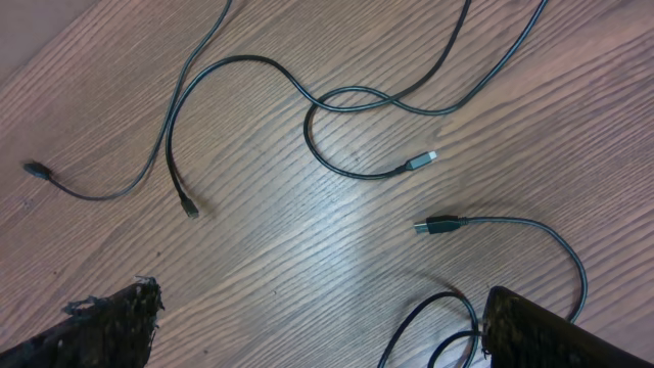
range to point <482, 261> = 31.5cm.
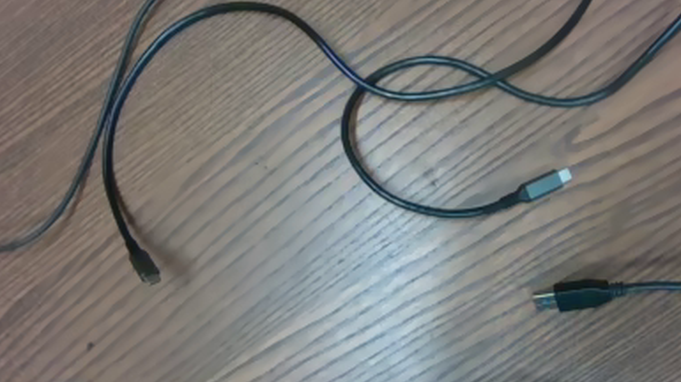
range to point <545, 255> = 31.9cm.
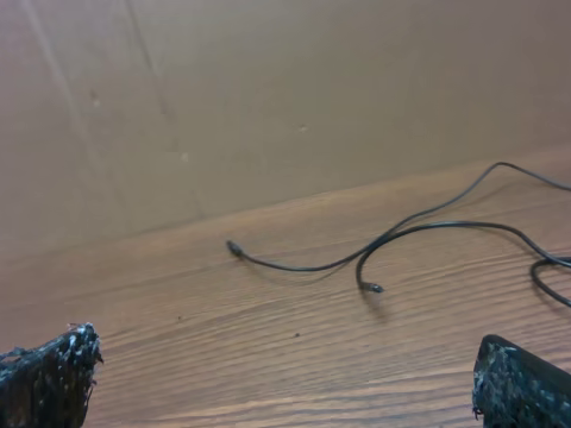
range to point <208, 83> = 56.4cm.
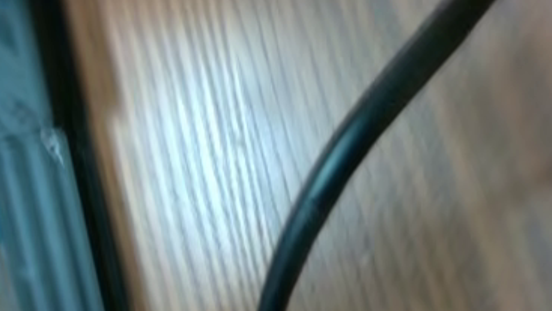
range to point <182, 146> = 22.1cm.
